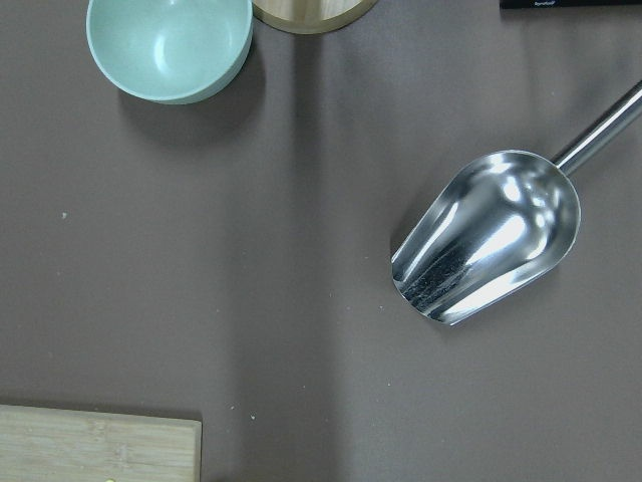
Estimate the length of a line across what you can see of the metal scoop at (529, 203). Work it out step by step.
Actual span ≈ 9.0 cm
Endpoints: (500, 151), (561, 258)
Span in the image = sqrt((561 - 500)^2 + (258 - 151)^2) = 123 px
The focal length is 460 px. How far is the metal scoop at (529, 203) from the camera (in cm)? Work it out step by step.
Depth = focal length * actual span / span in the image = 460 * 9.0 / 123 = 33.7 cm
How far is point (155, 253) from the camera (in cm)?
40.9
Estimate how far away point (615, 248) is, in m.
0.367
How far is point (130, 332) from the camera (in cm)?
40.7
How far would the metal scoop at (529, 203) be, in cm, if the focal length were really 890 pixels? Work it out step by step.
Depth = focal length * actual span / span in the image = 890 * 9.0 / 123 = 65.1 cm
